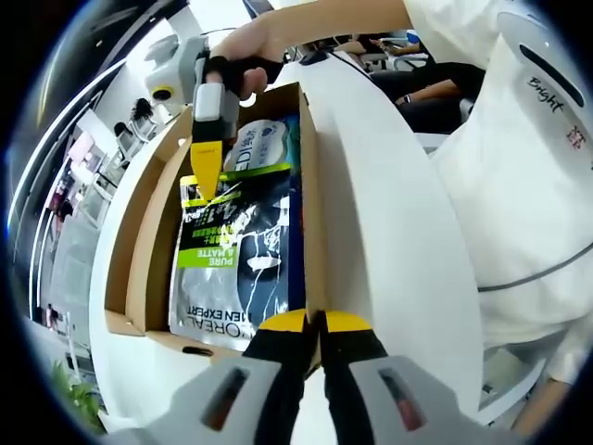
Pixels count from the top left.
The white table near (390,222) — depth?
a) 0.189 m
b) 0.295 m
a
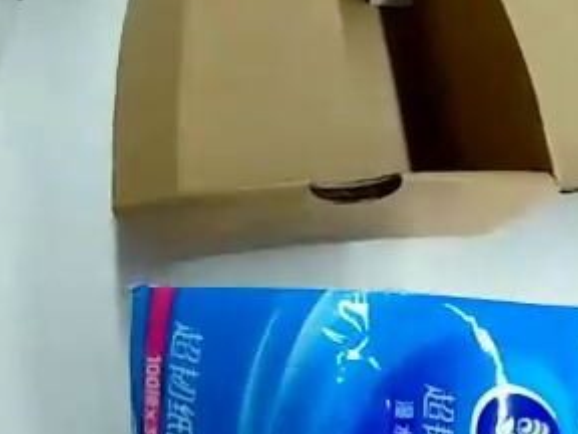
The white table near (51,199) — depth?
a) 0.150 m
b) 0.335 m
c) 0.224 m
c
